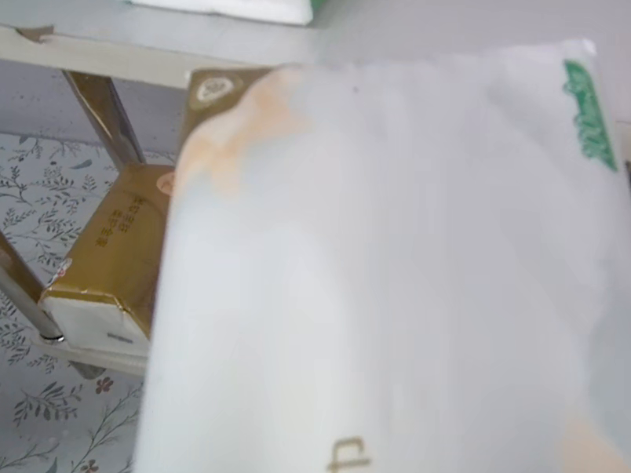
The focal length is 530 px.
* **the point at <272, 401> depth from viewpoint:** 9 cm
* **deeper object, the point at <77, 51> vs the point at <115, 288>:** the point at <115, 288>
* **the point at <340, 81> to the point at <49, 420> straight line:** 53 cm
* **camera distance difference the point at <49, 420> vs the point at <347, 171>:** 44 cm
